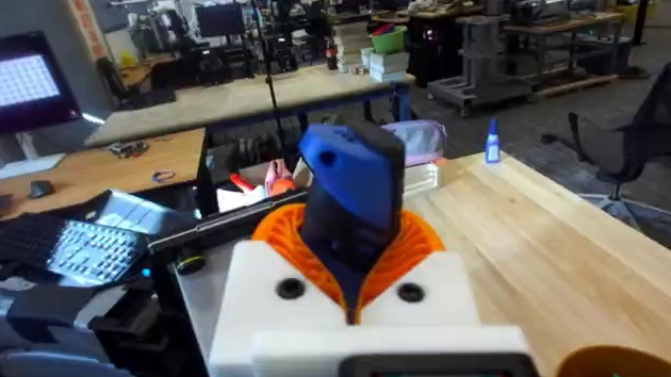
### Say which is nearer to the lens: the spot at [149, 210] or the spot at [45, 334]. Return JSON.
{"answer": "spot at [45, 334]"}

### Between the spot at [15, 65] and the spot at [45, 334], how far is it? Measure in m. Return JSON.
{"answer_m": 1.44}

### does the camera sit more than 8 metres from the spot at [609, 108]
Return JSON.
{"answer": false}

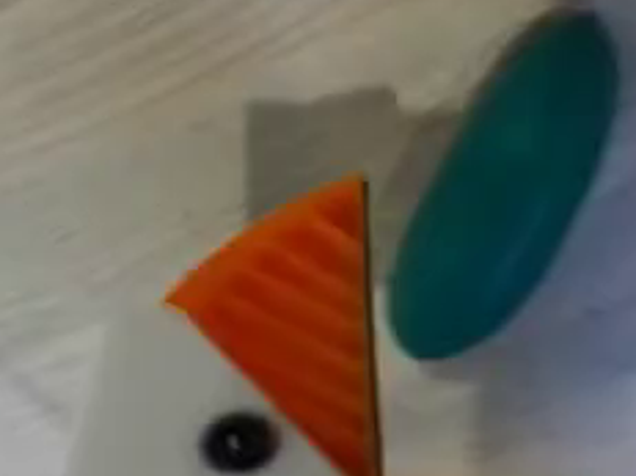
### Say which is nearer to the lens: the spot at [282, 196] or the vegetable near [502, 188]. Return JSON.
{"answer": "vegetable near [502, 188]"}

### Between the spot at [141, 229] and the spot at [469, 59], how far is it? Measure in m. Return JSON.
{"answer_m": 0.09}

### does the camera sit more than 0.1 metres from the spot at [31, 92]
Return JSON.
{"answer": true}

